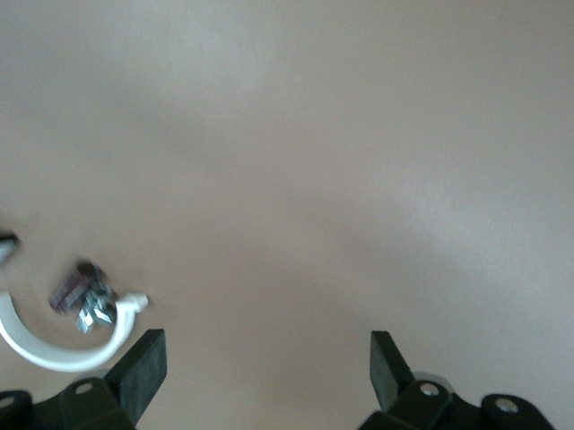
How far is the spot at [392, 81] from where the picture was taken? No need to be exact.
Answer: 36 centimeters
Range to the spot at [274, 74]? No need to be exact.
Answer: 36 centimeters
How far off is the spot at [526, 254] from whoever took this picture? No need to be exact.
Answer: 40 centimeters
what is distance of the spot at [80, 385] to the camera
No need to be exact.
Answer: 11 centimeters
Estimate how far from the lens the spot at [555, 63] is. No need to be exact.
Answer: 35 centimeters
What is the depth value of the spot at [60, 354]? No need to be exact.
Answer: 43 centimeters
